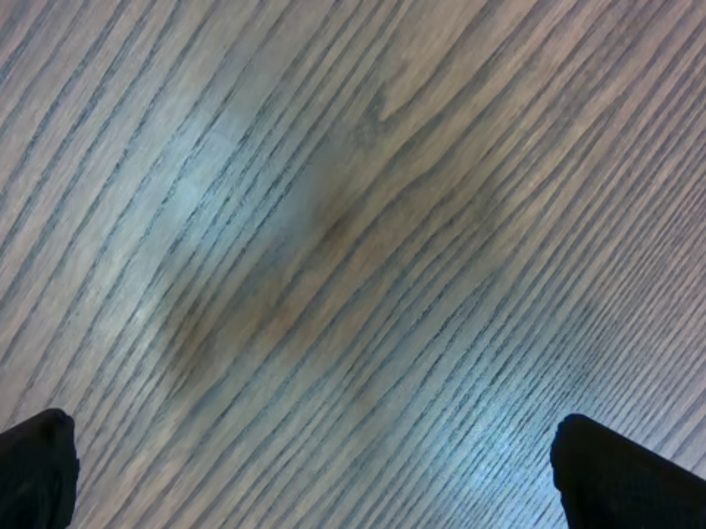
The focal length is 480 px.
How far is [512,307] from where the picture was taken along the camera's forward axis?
17.8cm

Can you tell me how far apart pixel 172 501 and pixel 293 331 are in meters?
0.080

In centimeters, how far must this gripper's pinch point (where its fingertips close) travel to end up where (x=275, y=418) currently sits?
8.6

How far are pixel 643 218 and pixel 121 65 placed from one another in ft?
0.627

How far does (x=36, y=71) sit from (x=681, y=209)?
231 mm

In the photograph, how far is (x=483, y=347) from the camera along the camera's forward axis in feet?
0.588

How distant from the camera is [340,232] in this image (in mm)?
169

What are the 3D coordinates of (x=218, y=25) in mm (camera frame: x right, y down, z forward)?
(-45, -80, 156)

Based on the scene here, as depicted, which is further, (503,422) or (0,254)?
(503,422)

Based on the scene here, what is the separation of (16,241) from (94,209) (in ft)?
0.097

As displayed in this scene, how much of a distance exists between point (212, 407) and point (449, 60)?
5.86 inches

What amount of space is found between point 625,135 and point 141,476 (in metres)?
0.216

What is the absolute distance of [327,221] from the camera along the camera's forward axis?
0.550ft

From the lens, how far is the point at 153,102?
0.157 m

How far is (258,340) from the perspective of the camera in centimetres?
17.1

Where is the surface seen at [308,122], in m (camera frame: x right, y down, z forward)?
(-0.016, -0.049, 0.163)

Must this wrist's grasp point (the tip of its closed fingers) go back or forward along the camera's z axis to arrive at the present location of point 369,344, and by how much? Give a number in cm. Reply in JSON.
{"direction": "forward", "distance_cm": 8.0}

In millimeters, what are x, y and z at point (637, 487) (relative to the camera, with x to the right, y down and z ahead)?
(43, 33, 74)

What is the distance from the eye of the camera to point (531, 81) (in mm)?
168

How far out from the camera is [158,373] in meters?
0.169

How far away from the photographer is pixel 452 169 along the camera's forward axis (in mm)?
170

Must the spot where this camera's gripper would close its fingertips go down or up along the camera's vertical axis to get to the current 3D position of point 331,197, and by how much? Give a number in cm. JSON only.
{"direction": "up", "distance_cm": 5.8}

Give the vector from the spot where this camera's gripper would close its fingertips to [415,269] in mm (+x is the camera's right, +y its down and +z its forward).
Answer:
(28, -33, 78)
